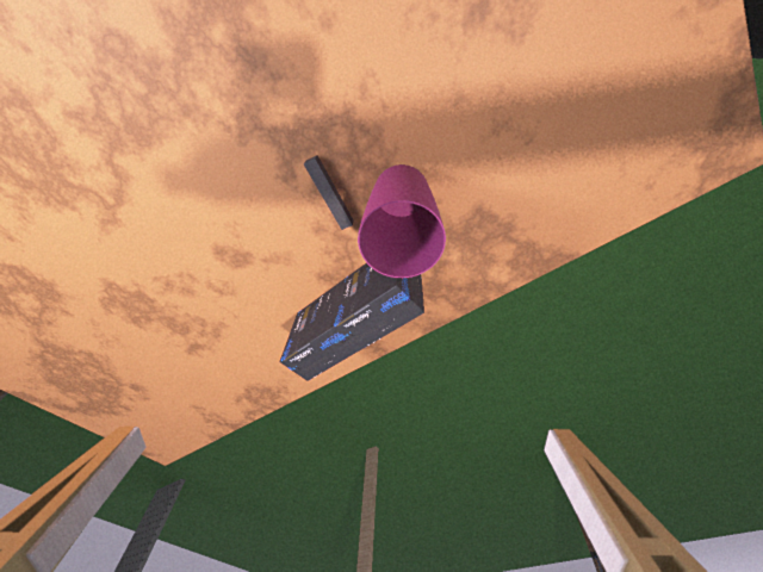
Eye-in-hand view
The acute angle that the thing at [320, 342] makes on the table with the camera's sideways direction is 41°.
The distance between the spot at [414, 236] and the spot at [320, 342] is 15.2 centimeters.
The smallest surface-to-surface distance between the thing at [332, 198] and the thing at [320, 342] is 5.0 centimeters.
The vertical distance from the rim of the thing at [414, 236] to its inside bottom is 10.4 centimeters.
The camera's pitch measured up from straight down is 37°.
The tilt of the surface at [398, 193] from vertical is 2°.
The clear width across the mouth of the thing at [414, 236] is 6.8 centimeters.
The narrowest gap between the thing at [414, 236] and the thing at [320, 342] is 2.3 centimeters.
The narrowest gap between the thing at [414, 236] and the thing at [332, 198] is 3.2 centimeters.
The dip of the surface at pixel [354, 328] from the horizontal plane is 0°.
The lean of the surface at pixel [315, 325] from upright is 0°.
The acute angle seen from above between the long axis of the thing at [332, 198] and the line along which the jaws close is 65°.
